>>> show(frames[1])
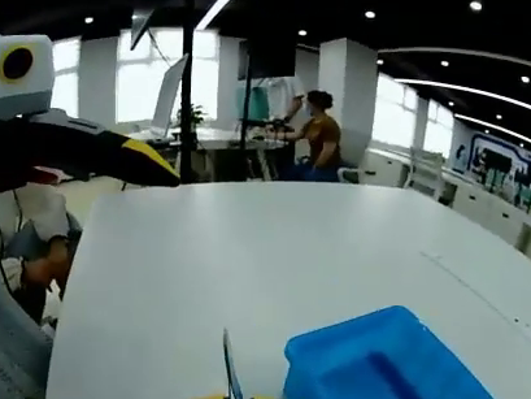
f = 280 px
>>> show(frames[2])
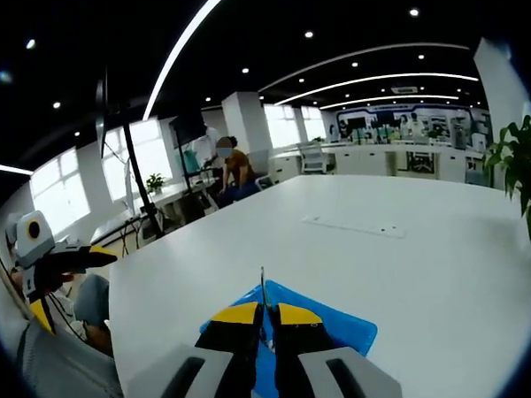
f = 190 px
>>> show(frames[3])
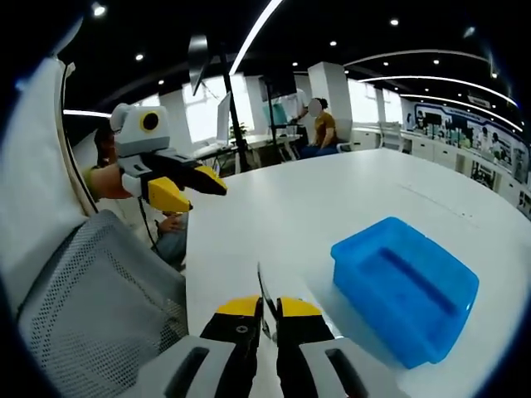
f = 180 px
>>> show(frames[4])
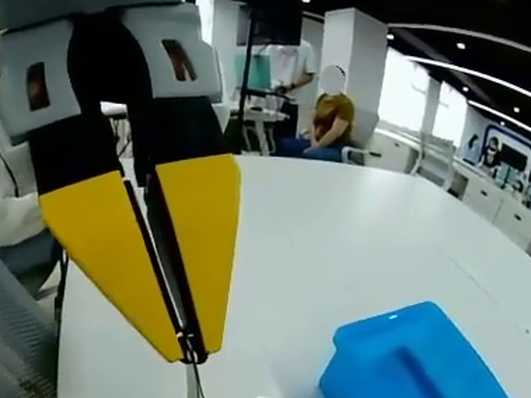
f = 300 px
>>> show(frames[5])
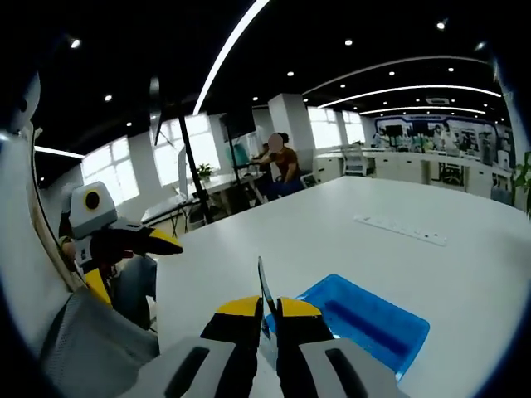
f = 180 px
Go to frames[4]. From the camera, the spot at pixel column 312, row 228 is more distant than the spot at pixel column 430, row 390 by 24 centimetres.
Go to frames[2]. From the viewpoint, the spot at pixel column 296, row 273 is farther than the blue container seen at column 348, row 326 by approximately 17 centimetres.
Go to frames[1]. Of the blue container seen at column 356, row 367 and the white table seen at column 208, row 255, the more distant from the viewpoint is the white table.
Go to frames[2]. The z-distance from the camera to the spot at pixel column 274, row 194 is 88 centimetres.
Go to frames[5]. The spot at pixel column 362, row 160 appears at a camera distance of 244 centimetres.
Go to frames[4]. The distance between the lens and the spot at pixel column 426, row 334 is 21 centimetres.
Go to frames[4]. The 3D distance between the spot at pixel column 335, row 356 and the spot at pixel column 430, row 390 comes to 11 centimetres.
